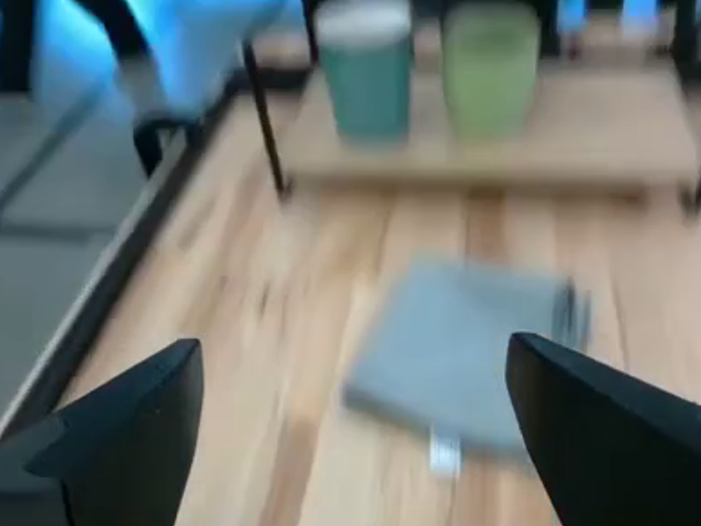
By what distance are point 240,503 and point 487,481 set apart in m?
0.17

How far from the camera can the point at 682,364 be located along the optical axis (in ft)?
1.51

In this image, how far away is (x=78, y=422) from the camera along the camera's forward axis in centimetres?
6.9

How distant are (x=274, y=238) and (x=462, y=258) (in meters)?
0.19

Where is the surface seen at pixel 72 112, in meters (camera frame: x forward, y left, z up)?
(2.580, 1.282, 0.695)

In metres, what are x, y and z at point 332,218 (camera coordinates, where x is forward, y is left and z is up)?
(0.612, 0.020, 0.046)

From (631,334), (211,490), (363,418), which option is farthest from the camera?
(631,334)

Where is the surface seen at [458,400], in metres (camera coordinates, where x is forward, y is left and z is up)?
(0.435, -0.078, -0.101)

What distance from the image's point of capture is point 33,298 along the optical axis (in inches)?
69.11

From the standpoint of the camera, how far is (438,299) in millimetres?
498

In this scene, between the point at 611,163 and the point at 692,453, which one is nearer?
the point at 692,453

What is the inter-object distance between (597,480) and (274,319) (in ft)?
1.48

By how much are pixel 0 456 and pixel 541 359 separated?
7.7cm

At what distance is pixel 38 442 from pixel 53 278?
198.4 centimetres

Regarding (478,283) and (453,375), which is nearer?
(453,375)

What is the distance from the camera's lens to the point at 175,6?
10.934 ft

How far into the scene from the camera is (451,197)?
0.62m

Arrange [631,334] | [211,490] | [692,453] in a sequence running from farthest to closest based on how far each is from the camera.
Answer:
[631,334], [211,490], [692,453]

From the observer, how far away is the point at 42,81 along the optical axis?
9.322 ft

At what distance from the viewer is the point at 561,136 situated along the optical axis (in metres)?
0.60

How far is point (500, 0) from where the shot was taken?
532 millimetres

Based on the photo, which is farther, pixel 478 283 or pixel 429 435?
pixel 478 283

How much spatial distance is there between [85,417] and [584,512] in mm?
71
